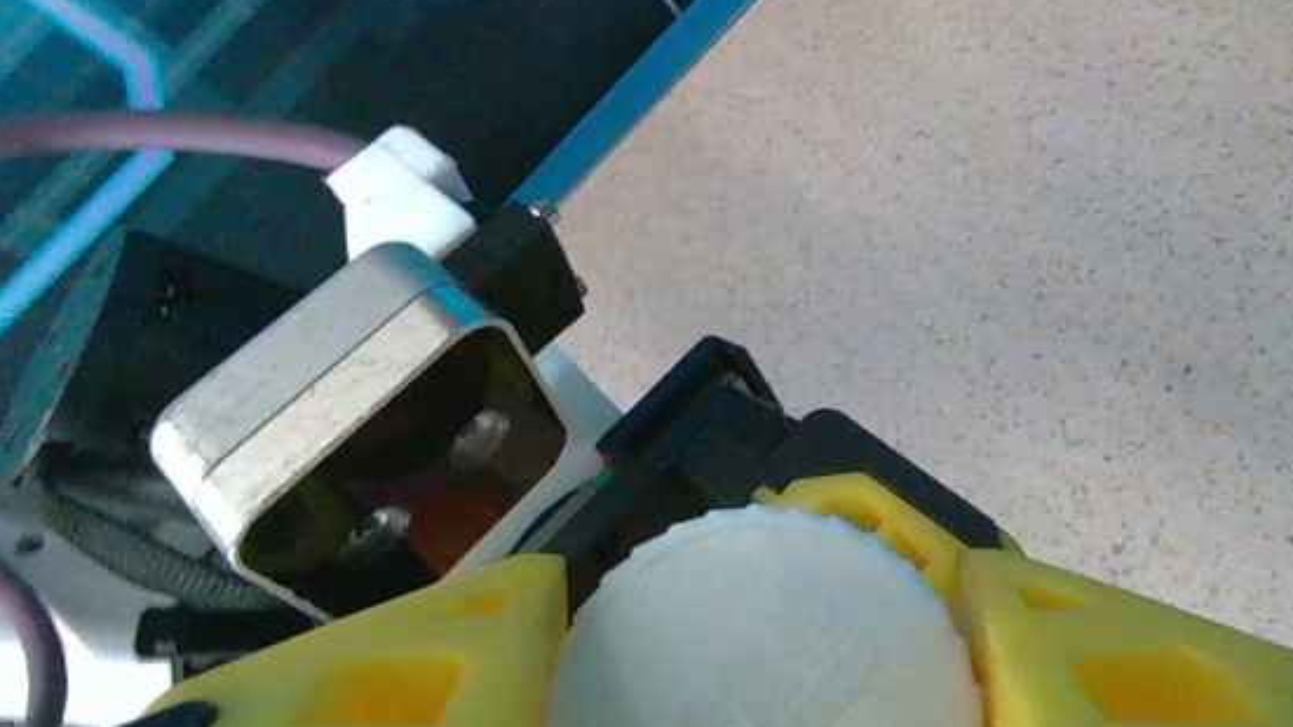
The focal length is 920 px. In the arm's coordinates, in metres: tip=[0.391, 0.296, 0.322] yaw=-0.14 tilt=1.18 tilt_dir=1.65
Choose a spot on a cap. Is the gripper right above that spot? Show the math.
Cap: at (759, 674)
Spot straight below the gripper: (763, 601)
Offset right in the picture ≈ 0.006 m
Offset up in the picture ≈ -0.010 m
Picture right, in the arm's axes = (cos(yaw), sin(yaw)) = (cos(-0.14), sin(-0.14)) = (0.990, -0.140)
Picture up, in the arm's axes = (-sin(yaw), cos(yaw)) = (0.140, 0.990)
Move = offset right × picture right + offset up × picture up = 0.006 × (0.990, -0.140) + (-0.010) × (0.140, 0.990) = (0.005, -0.011) m
New position = tip + move = (0.391, 0.296) + (0.005, -0.011) = (0.396, 0.285) m
Distance to move = √(0.005² + (-0.011)²) = 0.012 m
Lined up (within 0.02 m)? 0.012 < 0.02, so yes
